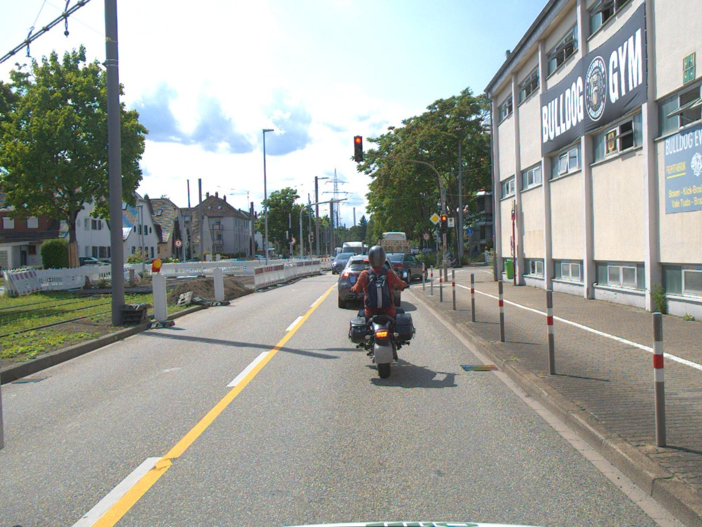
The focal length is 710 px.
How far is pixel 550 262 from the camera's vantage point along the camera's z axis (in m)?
23.2

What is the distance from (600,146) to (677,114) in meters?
5.18

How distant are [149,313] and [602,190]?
42.1 feet

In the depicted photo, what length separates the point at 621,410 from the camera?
6.38 metres

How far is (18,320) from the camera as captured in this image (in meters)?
4.62

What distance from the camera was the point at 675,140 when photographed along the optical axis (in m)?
13.7

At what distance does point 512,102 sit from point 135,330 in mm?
18860

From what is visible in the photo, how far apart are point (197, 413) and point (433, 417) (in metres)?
2.35

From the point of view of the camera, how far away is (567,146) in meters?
21.0

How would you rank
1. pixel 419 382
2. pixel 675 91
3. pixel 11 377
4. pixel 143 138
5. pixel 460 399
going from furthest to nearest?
pixel 143 138 → pixel 675 91 → pixel 419 382 → pixel 460 399 → pixel 11 377

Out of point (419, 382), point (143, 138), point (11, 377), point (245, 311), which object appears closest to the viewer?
point (11, 377)

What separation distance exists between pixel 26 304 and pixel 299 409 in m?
3.19

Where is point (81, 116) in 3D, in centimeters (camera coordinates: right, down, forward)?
(-1434, -748, 3846)

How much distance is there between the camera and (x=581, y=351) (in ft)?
32.7

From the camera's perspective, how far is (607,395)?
701 cm

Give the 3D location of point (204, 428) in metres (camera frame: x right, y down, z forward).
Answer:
(-1.33, 1.42, 6.49)

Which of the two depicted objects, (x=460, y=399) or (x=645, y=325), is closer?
(x=460, y=399)

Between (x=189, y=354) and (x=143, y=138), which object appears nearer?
(x=189, y=354)

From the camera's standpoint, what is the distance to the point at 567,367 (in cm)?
872

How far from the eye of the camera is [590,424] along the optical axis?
610cm

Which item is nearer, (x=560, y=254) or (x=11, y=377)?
(x=11, y=377)

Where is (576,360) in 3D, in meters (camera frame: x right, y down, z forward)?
(2.95, 1.21, 9.15)

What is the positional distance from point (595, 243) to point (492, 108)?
1444cm
